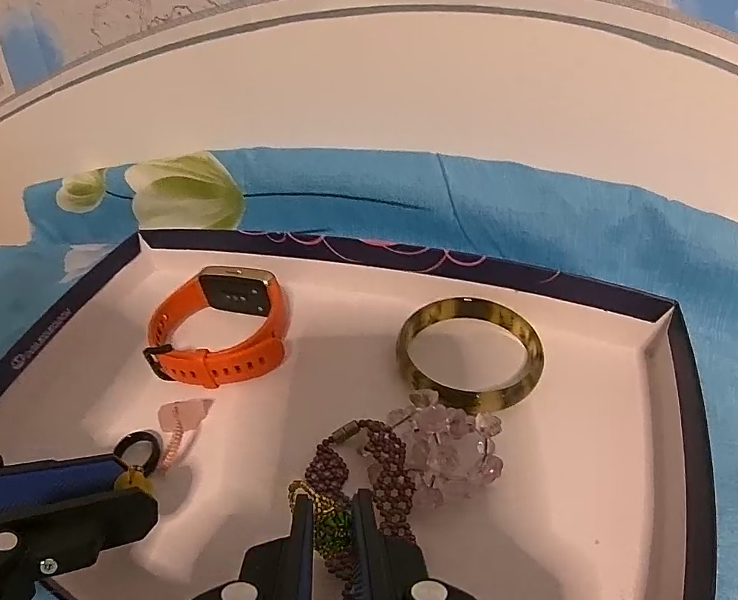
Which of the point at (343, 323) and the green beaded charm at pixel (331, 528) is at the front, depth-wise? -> The green beaded charm at pixel (331, 528)
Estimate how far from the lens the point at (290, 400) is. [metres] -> 0.176 metres
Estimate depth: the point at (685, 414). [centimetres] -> 13.3 centimetres
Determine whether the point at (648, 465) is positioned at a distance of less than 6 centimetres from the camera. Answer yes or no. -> No
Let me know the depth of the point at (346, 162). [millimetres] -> 282 millimetres
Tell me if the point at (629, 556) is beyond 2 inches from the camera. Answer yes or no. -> Yes
